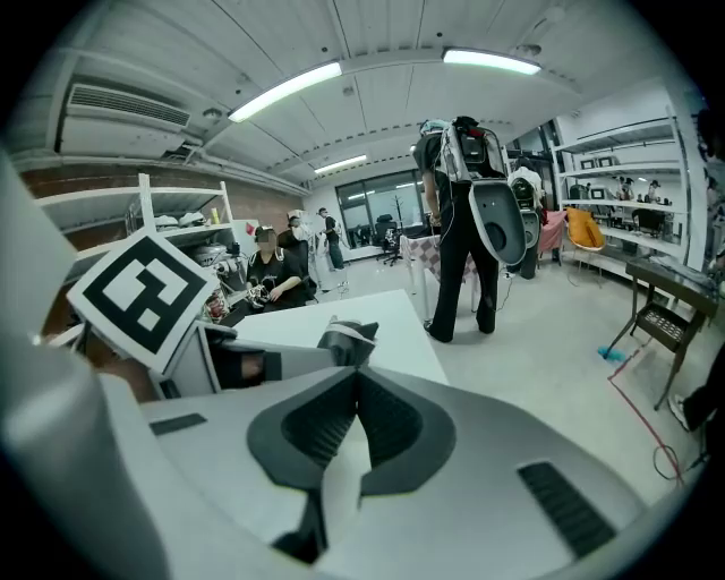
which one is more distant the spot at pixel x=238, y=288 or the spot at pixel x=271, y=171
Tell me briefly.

The farther one is the spot at pixel x=271, y=171.

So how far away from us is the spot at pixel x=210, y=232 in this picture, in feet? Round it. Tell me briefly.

Roughly 5ft from the viewpoint.

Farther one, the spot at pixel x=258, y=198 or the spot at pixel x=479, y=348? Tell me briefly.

The spot at pixel x=258, y=198 is farther.

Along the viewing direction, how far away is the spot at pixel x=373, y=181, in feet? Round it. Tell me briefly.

Estimated at 14ft.

